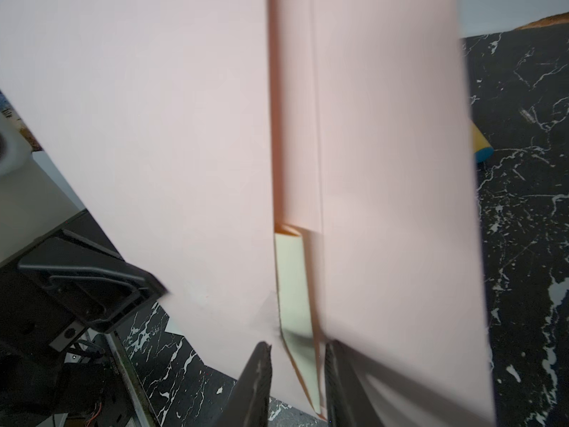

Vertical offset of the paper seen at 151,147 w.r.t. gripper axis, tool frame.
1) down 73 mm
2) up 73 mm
2
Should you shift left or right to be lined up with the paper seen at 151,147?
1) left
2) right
1
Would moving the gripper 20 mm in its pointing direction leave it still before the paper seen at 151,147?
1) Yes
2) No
2
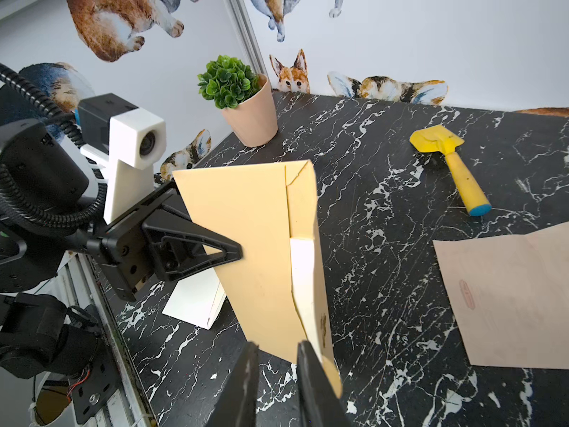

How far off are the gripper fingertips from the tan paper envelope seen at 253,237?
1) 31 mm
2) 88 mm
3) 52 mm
2
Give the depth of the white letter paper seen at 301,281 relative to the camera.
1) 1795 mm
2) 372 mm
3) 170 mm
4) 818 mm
3
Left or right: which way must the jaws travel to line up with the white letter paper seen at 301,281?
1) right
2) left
1
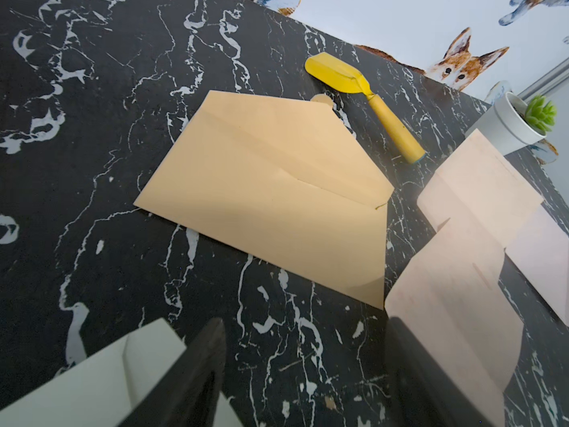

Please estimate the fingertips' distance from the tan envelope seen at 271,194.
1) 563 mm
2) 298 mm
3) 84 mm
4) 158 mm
4
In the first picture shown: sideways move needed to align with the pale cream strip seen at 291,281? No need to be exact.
Left 3 mm
